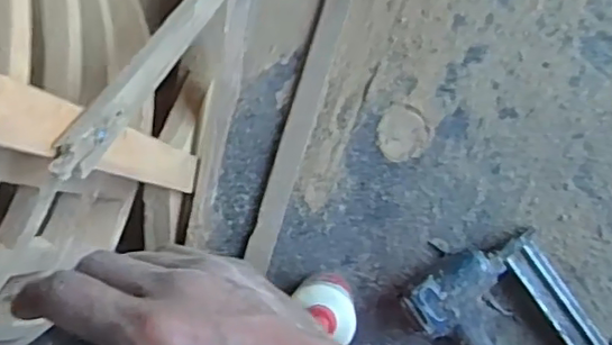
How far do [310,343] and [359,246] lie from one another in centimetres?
49.8

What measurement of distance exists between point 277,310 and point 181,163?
0.401m

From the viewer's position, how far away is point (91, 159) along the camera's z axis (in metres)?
0.426

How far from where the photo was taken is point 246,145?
0.776 m

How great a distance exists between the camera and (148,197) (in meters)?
0.666

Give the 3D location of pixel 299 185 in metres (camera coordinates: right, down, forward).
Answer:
(-0.010, 0.017, 0.765)

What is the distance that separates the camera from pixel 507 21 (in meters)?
0.774

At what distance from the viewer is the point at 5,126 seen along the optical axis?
0.352 meters

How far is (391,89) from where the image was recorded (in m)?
0.770

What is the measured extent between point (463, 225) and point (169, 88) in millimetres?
360

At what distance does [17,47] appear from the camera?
43.0 cm

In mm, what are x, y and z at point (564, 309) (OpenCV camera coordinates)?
(271, 147, 716)

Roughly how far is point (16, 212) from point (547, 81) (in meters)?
0.577

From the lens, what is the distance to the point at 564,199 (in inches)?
29.45

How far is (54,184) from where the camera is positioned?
0.499 meters

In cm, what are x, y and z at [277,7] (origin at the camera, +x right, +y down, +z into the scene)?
(-3.5, -19.1, 78.9)

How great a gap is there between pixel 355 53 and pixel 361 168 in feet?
0.428
